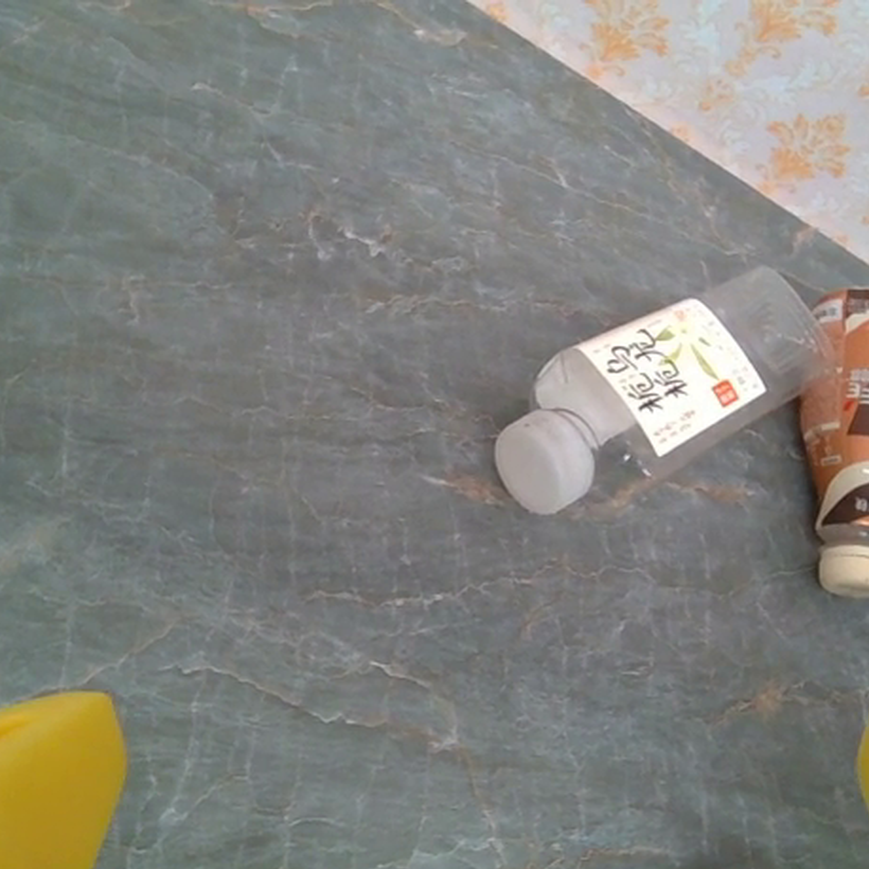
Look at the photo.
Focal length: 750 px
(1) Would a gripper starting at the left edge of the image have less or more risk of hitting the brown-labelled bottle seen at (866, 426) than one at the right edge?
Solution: less
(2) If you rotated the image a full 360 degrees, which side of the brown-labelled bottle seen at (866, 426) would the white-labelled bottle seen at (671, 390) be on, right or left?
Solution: left
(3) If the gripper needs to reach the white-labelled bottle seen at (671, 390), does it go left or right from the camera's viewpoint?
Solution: right
